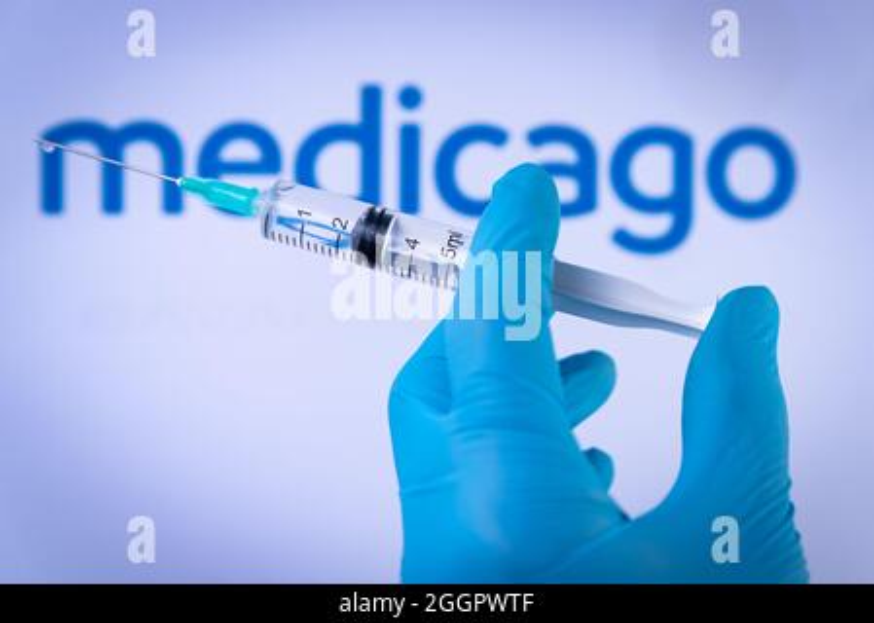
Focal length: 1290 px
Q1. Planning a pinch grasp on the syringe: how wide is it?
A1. Roughly 1.3 centimeters

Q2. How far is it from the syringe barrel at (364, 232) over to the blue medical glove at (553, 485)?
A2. Roughly 7.8 centimeters

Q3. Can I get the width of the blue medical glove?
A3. Roughly 8.9 centimeters

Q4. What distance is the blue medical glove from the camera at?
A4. Roughly 27.7 centimeters

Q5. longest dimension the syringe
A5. Roughly 16.6 centimeters

